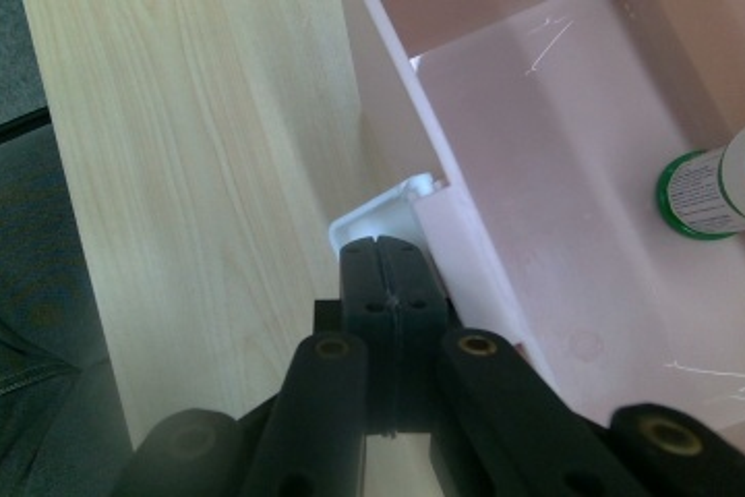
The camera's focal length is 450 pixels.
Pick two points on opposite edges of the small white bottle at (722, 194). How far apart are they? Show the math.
True span ≈ 3.4 cm
Edges: (714, 150), (730, 235)
Span in the image = sqrt((730 - 714)^2 + (235 - 150)^2) = 86 px
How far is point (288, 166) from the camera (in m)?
0.223
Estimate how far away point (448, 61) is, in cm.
21.5
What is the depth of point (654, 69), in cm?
20.4
